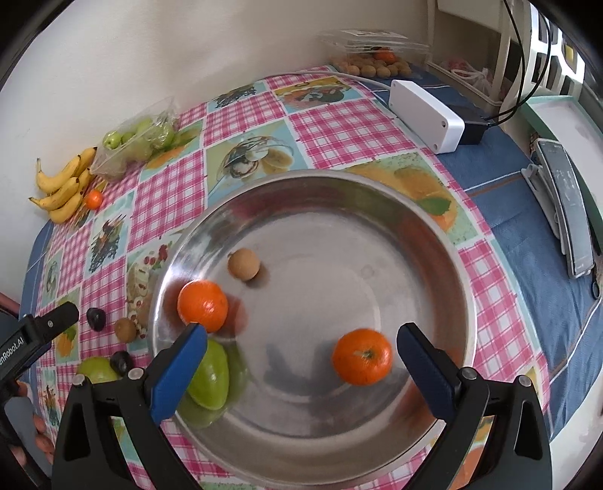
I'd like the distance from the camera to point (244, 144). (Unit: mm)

264 mm or so.

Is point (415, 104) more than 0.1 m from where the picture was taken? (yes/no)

Yes

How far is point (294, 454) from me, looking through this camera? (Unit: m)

0.118 m.

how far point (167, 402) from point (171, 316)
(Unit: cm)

Estimated: 11.6 cm.

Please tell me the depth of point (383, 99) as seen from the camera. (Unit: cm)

Point (383, 99) sits about 26.4 cm away.

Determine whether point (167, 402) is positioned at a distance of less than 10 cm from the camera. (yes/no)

Yes

